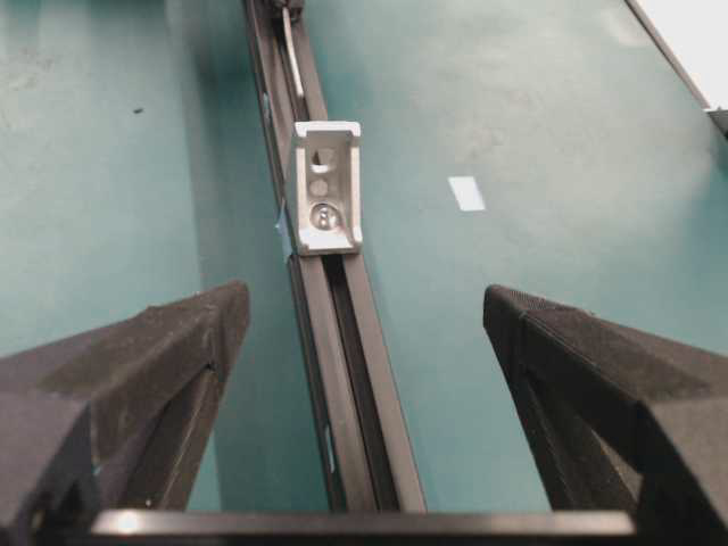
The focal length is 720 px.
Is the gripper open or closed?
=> The gripper is open, with a wide gap between its two fingers.
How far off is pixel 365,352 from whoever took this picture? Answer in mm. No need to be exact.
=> roughly 192 mm
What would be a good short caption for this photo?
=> Gripper over a bracket on a metal bar
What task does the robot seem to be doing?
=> It seems to be lining up to grasp or work on a metal bracket fitted on a grooved bar.
